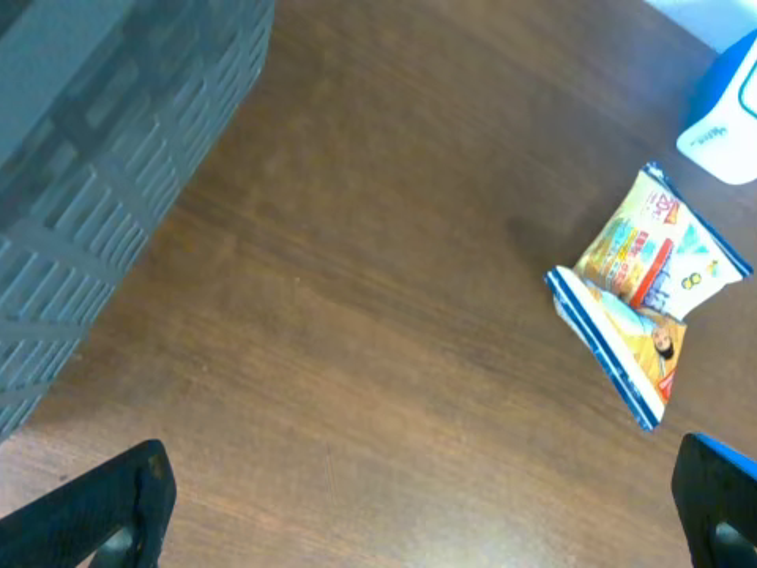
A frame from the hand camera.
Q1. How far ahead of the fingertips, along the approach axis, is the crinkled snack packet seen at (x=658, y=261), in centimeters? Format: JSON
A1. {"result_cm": 31.2}

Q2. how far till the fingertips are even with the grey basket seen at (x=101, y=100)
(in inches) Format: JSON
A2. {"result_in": 4.2}

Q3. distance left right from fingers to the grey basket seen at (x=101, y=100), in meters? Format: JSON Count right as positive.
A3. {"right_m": -0.107}

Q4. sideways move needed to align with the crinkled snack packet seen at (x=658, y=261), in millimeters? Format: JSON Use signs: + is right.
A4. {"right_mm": 188}

